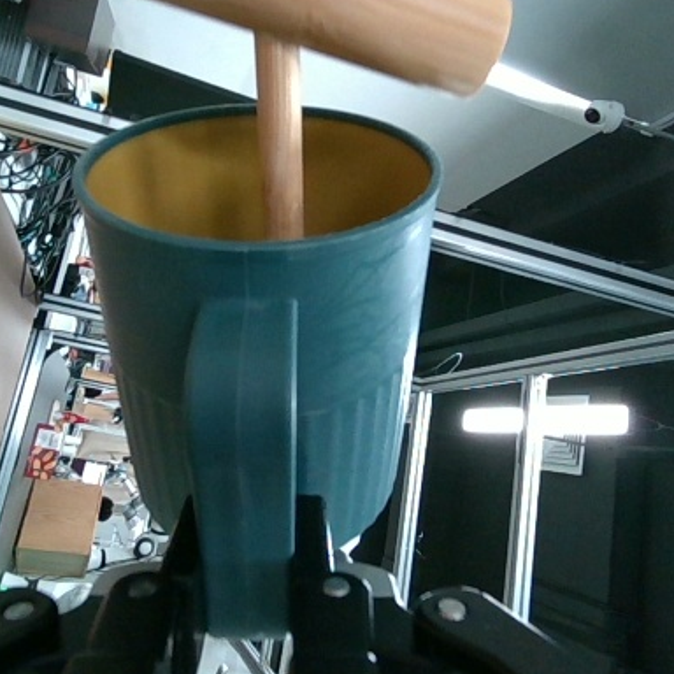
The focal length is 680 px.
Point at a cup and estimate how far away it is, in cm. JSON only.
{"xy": [262, 355], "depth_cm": 11.1}
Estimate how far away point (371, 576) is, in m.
0.139
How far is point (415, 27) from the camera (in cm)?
13.5
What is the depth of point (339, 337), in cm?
12.5
